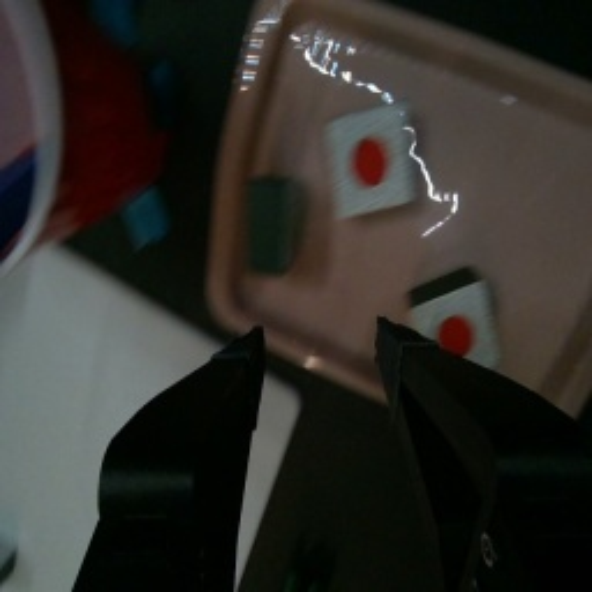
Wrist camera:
Q: How about the dark block seen at (278,220), does it exceed 20 millimeters across?
[1] Yes
[2] No
A: 1
Q: If I'm looking through this camera, how far away is the dark block seen at (278,220)?
[1] 683 millimeters
[2] 229 millimeters
[3] 133 millimeters
[4] 395 millimeters
A: 2
Q: Using depth, how far is the dark block seen at (278,220) from the pink tray seen at (496,142)?
[1] 71 millimeters
[2] 441 millimeters
[3] 130 millimeters
[4] 239 millimeters
A: 3
